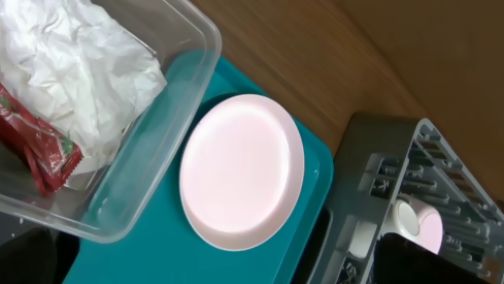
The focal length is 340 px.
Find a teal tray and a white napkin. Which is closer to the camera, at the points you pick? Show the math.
Teal tray: pixel (157, 271), depth: about 36.9 cm
White napkin: pixel (69, 63), depth: about 27.5 cm
Comparison: 27.5 < 36.9
Closer to the camera: white napkin
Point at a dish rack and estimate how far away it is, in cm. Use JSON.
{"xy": [397, 158], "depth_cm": 45.1}
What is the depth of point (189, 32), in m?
0.272
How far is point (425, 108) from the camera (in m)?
0.652
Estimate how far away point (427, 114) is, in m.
0.665
